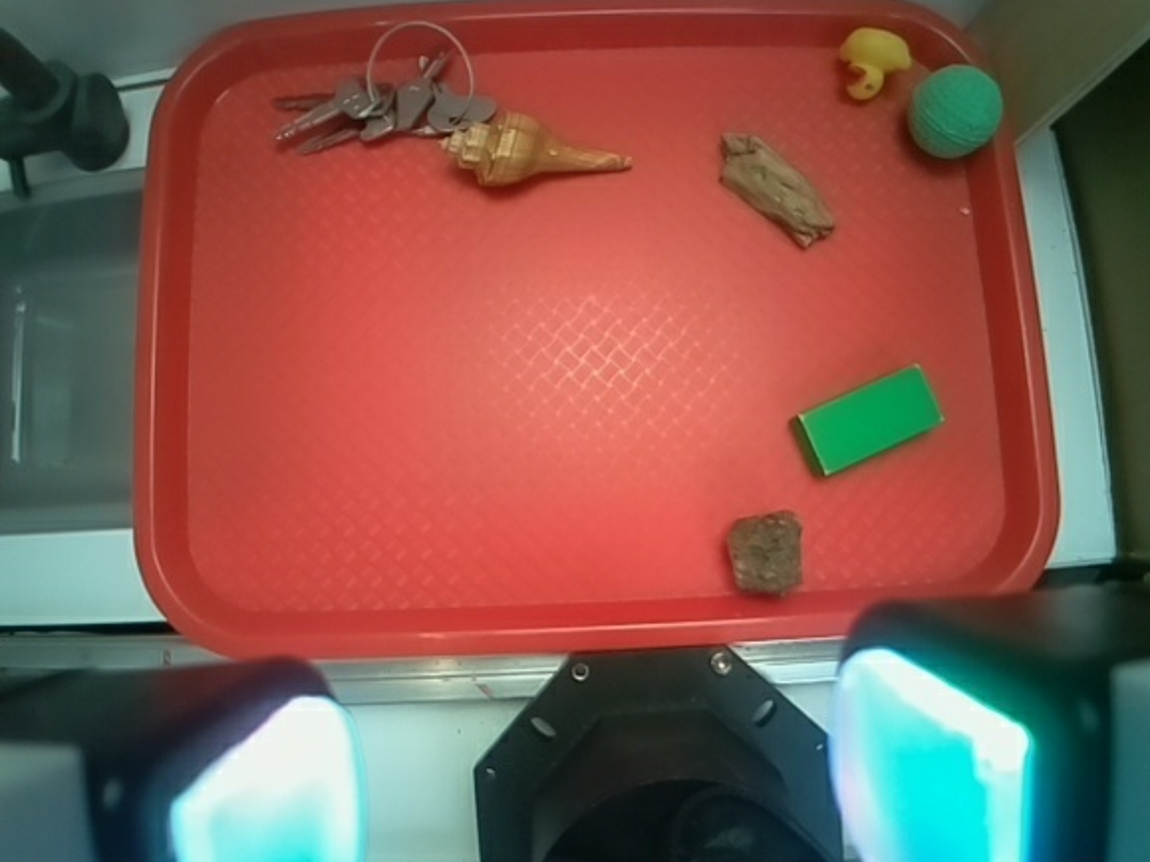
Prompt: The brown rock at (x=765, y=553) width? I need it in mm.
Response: The brown rock at (x=765, y=553): about 29 millimeters.

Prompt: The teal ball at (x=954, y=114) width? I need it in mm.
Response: The teal ball at (x=954, y=114): about 41 millimeters.

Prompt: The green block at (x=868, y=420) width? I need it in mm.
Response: The green block at (x=868, y=420): about 29 millimeters.

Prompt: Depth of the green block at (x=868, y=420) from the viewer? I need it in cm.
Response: 27.9 centimeters.

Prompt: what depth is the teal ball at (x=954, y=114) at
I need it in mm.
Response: Somewhere near 277 millimeters.

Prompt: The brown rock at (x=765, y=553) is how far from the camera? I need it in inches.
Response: It's roughly 10.2 inches from the lens.

